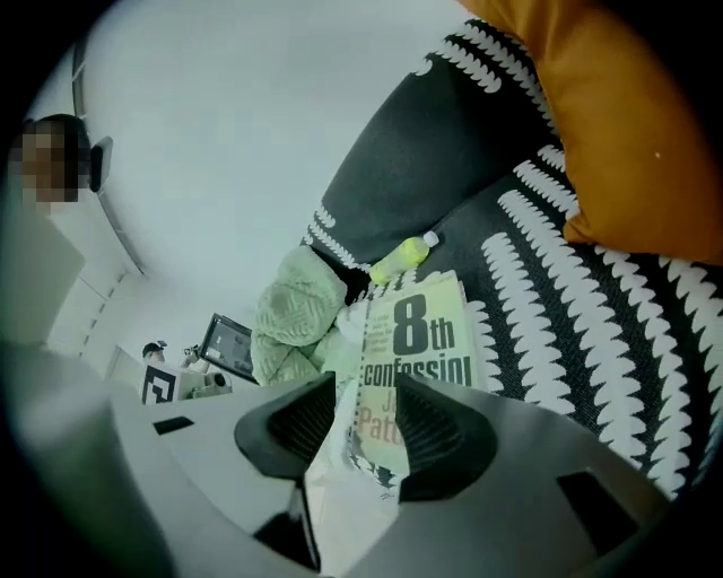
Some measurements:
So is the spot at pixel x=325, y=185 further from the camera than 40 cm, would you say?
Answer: yep
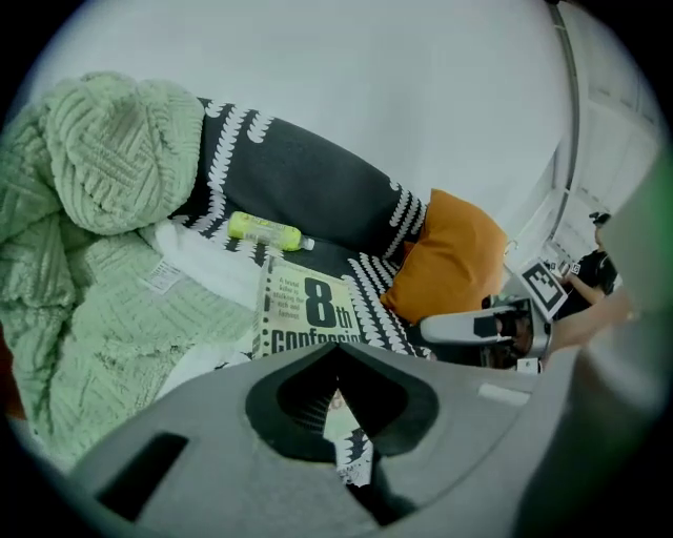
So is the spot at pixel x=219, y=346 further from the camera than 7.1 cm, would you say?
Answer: yep
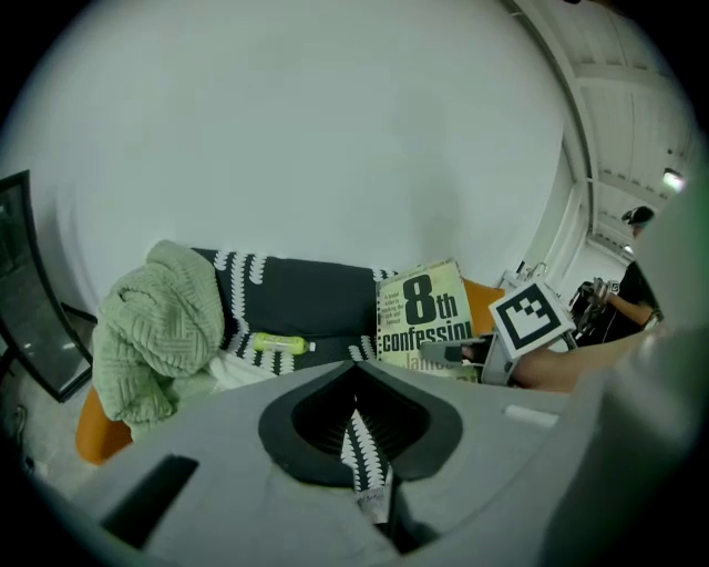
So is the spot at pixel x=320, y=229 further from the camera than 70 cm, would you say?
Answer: nope
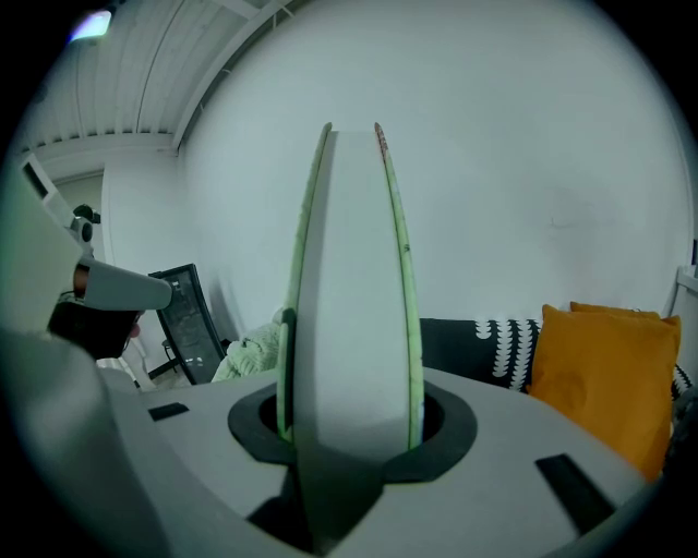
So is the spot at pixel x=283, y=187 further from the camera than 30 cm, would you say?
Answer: yep
